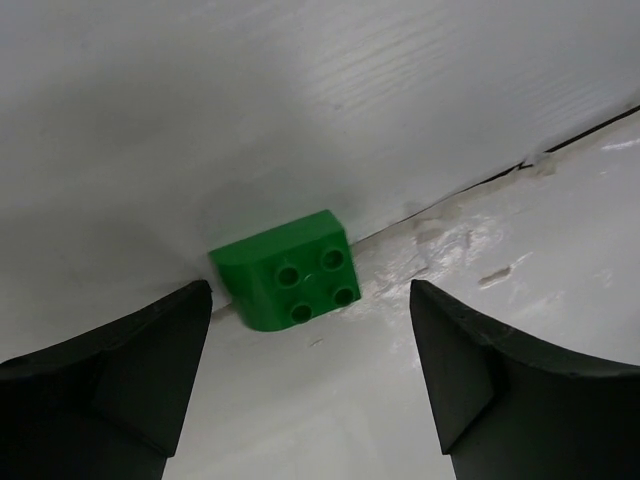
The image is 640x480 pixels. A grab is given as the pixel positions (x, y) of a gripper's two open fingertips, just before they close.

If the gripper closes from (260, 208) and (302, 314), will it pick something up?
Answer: Yes

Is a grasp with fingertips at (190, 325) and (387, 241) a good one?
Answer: Yes

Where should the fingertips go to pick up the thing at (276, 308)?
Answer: [[268, 194], [292, 329]]

